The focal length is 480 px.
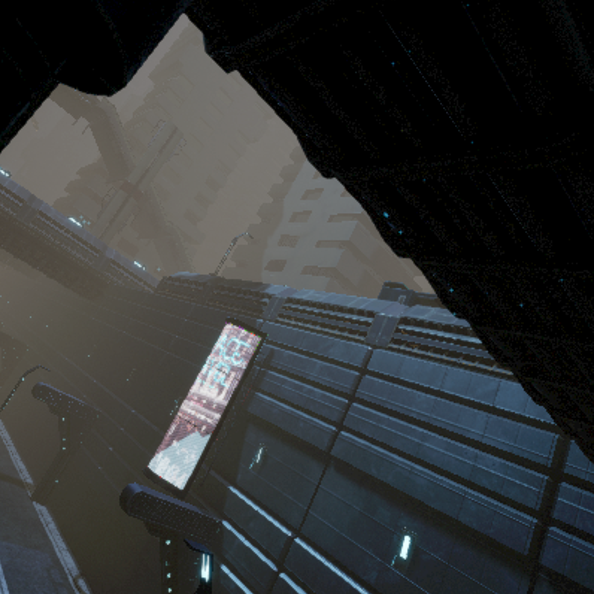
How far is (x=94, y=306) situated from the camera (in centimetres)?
3445

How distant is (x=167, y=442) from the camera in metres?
19.9

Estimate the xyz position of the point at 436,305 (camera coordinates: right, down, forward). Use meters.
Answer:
(5.59, 0.23, 19.95)

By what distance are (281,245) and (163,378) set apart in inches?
1107

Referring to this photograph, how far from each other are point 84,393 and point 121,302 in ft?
20.5

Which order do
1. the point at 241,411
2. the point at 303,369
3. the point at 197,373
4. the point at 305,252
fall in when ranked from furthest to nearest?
the point at 305,252, the point at 197,373, the point at 241,411, the point at 303,369

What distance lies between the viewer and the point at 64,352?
111ft

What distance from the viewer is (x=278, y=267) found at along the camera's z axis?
158 feet

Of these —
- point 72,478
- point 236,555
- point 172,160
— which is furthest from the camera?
point 172,160

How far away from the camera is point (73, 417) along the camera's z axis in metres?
24.7

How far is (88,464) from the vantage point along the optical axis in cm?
2371

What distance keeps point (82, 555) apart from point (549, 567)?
709 inches

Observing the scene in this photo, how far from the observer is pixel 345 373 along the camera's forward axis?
1643 cm

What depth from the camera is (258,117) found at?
71798 mm

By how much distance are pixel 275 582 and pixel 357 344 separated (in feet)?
24.0

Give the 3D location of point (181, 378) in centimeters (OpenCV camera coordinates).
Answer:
(-545, 370, 2262)

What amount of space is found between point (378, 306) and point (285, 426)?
5.33 metres

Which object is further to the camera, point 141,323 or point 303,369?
point 141,323

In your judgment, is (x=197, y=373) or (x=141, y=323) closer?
(x=197, y=373)

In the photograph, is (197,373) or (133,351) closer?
(197,373)

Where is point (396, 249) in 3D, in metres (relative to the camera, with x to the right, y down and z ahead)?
(1.02, -0.51, 5.03)

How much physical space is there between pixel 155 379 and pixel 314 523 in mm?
12378

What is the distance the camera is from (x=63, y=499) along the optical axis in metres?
24.0
